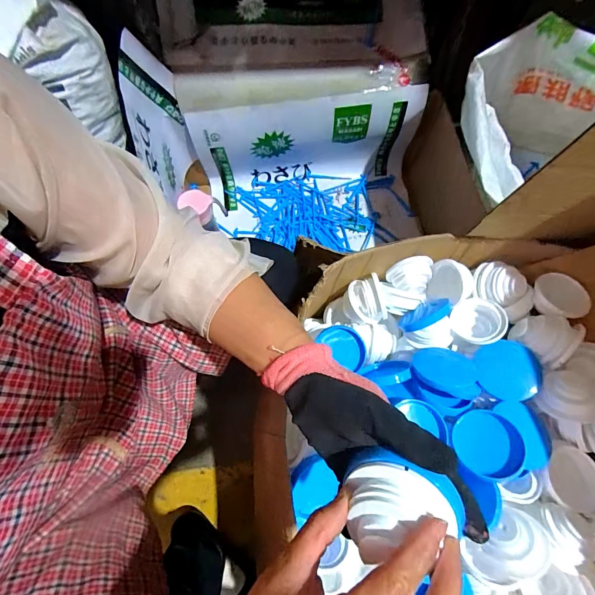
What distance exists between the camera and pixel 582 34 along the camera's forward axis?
0.574 m

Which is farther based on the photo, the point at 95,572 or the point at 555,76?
the point at 555,76

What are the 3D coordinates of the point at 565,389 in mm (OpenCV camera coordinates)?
(340, 117, 417)

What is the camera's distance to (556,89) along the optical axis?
2.241 ft

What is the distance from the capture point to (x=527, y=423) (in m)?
0.423

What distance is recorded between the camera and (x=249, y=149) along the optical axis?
2.619 feet

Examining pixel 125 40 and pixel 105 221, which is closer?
pixel 105 221

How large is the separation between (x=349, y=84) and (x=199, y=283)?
0.632 m

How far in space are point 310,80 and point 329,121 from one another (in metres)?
0.094

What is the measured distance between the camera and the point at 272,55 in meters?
0.673

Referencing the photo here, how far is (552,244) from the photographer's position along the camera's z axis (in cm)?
47.8

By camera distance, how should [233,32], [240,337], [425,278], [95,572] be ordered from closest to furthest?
[240,337]
[95,572]
[425,278]
[233,32]

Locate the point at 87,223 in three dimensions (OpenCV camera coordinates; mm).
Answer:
(-155, -55, 243)

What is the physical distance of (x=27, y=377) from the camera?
213 mm

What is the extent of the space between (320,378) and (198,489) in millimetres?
618

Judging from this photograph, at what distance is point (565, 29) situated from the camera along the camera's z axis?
0.584 m

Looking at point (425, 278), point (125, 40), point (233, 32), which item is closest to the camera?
point (425, 278)

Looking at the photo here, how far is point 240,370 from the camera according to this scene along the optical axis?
0.754 m

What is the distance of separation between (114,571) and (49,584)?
0.057 metres

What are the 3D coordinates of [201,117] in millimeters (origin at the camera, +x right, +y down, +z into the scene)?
(-209, -390, 713)

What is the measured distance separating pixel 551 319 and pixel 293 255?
362mm

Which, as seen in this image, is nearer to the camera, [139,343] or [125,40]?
[139,343]

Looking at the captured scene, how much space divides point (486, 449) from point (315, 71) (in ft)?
2.468
